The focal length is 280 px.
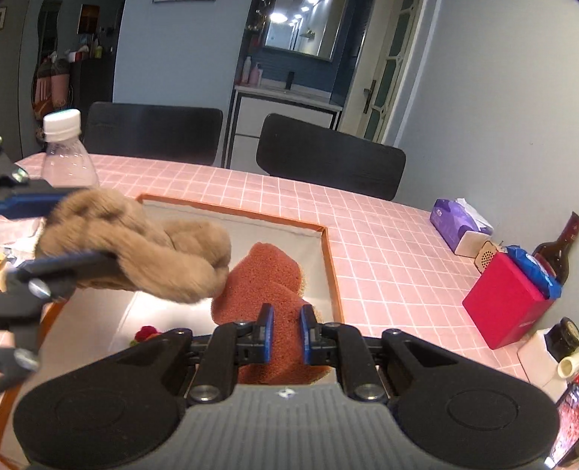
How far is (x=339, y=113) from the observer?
6.303 ft

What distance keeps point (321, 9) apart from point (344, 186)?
2.092 metres

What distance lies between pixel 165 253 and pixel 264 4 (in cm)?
233.1

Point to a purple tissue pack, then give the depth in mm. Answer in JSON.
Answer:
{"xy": [457, 221], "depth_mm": 568}

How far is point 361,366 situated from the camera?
68 mm

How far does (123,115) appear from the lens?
2.039 feet

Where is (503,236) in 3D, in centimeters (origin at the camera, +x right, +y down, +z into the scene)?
(50.1, -0.2, 52.1)

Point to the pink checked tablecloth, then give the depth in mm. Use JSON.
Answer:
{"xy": [386, 247], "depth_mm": 523}

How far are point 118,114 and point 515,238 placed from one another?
41.06 inches

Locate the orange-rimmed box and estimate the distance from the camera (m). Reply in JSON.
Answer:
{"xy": [326, 254], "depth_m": 0.271}

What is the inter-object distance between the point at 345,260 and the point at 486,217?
0.436 meters

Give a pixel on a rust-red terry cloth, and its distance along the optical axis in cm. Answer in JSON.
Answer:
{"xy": [266, 277], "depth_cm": 14.9}

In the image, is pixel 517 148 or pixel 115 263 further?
pixel 517 148

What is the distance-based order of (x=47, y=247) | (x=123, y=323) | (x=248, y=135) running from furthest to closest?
(x=248, y=135) → (x=123, y=323) → (x=47, y=247)

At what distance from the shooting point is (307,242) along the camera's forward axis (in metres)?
0.310

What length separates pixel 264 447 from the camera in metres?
0.040

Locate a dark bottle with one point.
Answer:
[558,251]

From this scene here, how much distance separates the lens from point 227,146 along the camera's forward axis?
6.474 ft

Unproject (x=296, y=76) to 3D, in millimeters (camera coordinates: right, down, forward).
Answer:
(58, -1381, 2182)

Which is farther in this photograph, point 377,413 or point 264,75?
point 264,75

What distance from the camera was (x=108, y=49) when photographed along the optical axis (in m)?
2.364

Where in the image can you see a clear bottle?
(68, 157)

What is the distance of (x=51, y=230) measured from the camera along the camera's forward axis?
0.339 ft
